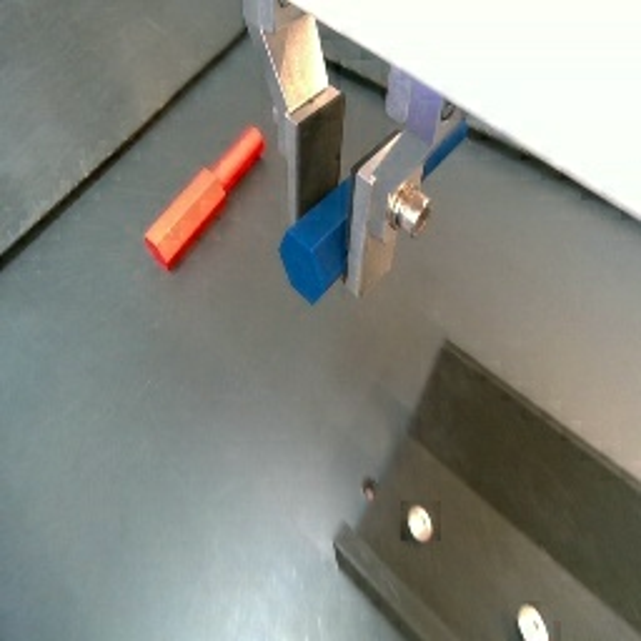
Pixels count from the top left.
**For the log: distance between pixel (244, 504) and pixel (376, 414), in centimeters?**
7.6cm

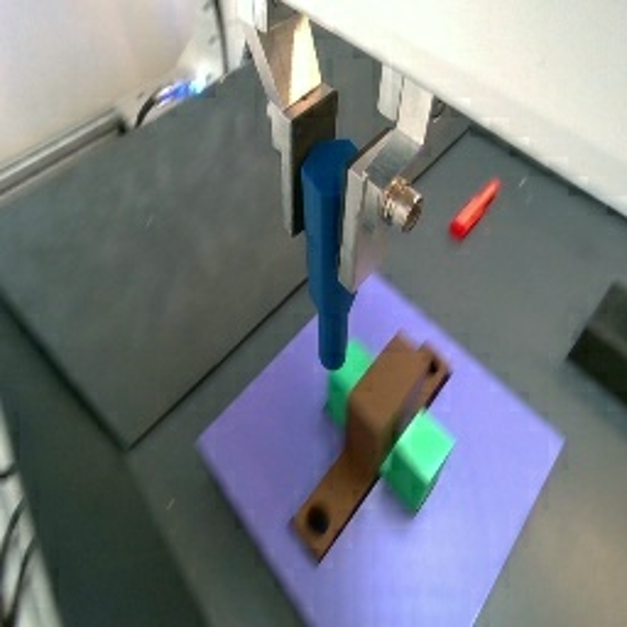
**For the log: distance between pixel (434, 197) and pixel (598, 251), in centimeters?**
22.0cm

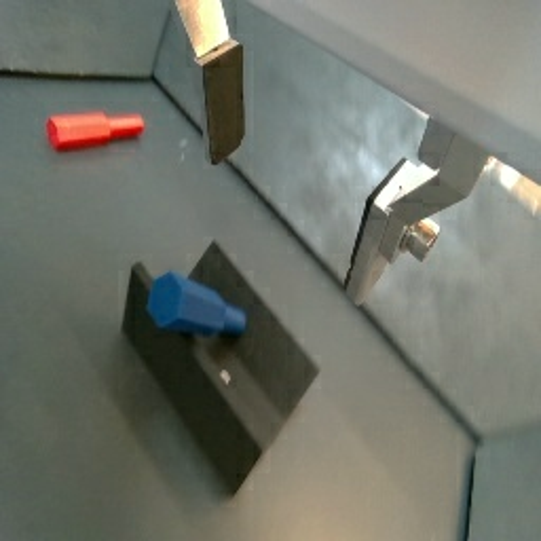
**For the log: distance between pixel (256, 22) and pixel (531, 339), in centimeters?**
46.4cm

